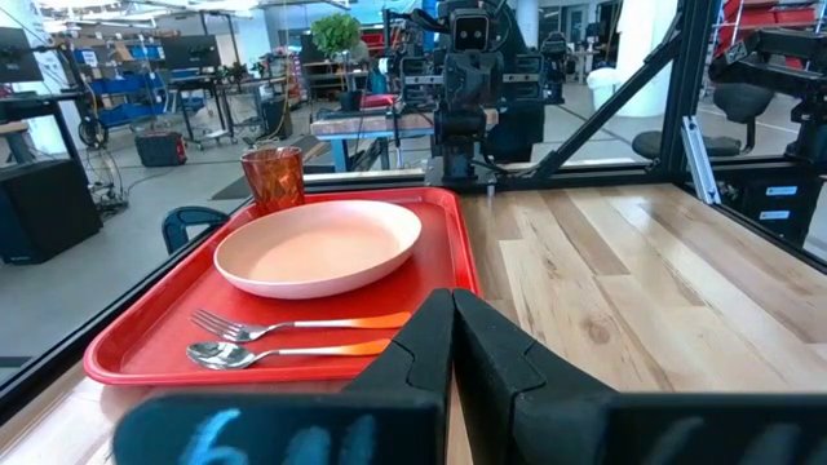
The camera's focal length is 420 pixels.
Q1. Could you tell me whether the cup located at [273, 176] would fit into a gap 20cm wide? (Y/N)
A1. Y

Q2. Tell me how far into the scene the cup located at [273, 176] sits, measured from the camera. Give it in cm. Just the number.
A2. 61.4

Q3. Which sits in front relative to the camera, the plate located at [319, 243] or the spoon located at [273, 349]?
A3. spoon

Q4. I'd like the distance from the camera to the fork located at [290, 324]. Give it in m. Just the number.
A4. 0.405

